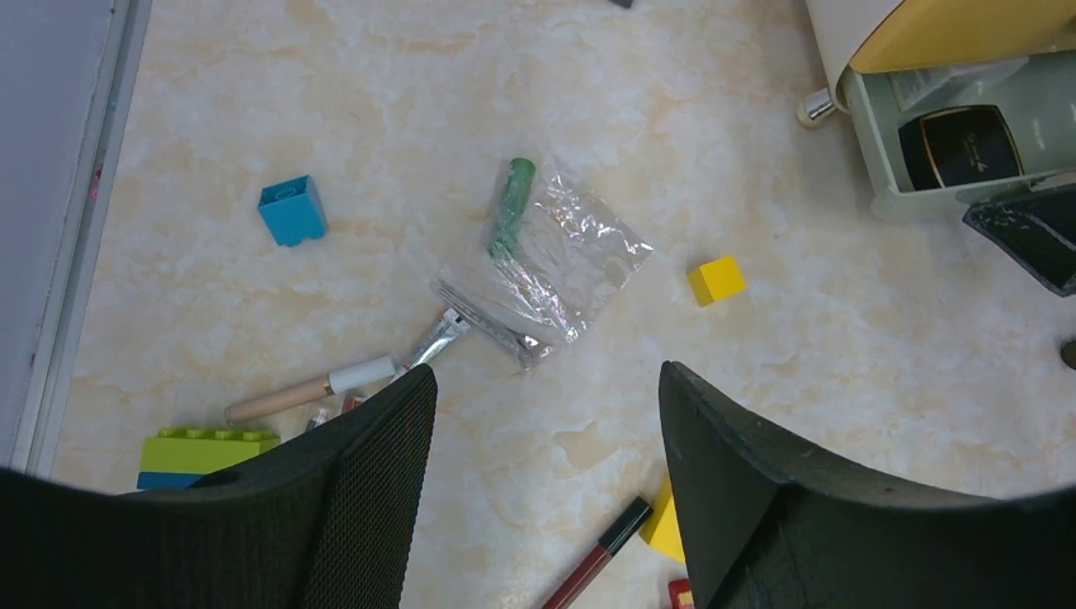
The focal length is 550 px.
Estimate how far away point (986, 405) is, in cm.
38.3
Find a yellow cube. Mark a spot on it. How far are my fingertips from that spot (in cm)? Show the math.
Where the fingertips would meet: pixel (546, 376), depth ≈ 14.9 cm
Yellow cube: pixel (715, 279), depth ≈ 35.7 cm
Forward = object depth − fingertip depth = 35.7 − 14.9 = 20.8 cm
Right of the fingertips ≈ 10.9 cm
Down from the fingertips ≈ -3.5 cm
Straight-line distance = √(forward² + right² + down²) = √(20.8² + 10.9² + (-3.5)²) = 23.7 cm
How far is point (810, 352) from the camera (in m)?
0.379
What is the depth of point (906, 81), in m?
0.378
